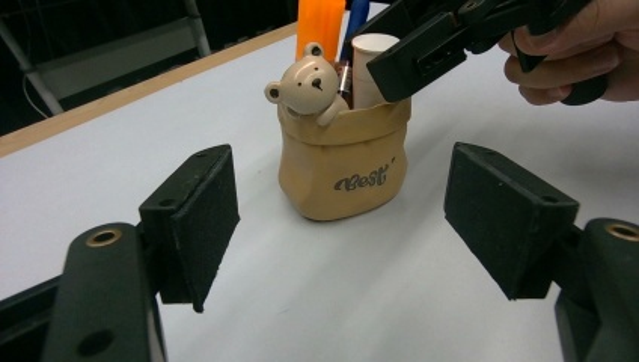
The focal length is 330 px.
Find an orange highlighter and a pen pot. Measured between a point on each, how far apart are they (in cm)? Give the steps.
Orange highlighter: at (318, 30), depth ≈ 17.6 cm
Pen pot: at (342, 163), depth ≈ 18.1 cm
Gap across the image ≈ 7.3 cm
Depth gap = 18.1 - 17.6 = 0.5 cm
Total distance = √(gap across the image² + depth gap²) = √(7.3² + 0.5²) = 7.3 cm
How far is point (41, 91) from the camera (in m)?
1.335
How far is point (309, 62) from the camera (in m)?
0.150
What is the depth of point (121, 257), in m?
0.066
